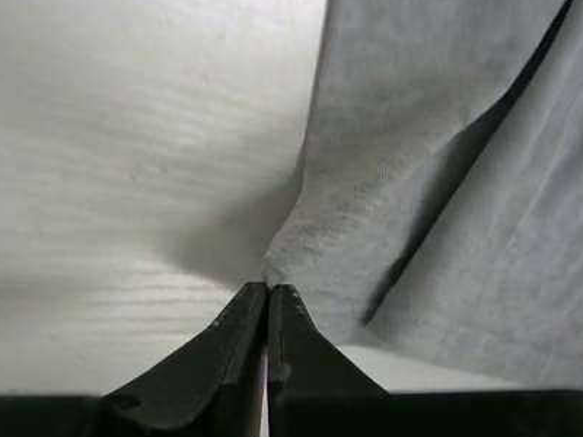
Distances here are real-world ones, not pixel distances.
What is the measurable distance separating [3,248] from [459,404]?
0.142 meters

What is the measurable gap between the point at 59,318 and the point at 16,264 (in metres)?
0.020

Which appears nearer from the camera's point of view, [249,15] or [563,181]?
[249,15]

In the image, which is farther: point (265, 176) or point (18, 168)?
point (265, 176)

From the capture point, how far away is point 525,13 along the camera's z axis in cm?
20.4

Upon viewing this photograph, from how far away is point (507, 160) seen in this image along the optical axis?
21.2cm

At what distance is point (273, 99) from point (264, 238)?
0.044 meters

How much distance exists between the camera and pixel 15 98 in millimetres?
139

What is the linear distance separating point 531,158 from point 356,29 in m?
0.093

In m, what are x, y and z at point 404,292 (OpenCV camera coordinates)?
(0.042, 0.028, 0.214)

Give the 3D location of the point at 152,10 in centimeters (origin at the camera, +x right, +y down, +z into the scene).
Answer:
(-3.6, -5.4, 14.8)

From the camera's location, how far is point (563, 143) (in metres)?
0.232

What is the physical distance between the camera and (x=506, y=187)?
216 millimetres

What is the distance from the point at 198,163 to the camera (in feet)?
0.545

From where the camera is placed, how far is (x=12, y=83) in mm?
137

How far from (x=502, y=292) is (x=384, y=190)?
0.092 metres

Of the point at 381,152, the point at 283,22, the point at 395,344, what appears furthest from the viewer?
the point at 395,344

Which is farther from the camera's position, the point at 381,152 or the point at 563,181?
the point at 563,181

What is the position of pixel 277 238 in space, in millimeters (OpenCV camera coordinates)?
(-4, 6, 184)

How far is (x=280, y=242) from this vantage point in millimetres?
184

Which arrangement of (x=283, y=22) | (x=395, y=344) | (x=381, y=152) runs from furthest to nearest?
(x=395, y=344)
(x=381, y=152)
(x=283, y=22)

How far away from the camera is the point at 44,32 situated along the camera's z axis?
13.8cm

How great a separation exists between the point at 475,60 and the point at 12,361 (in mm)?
176
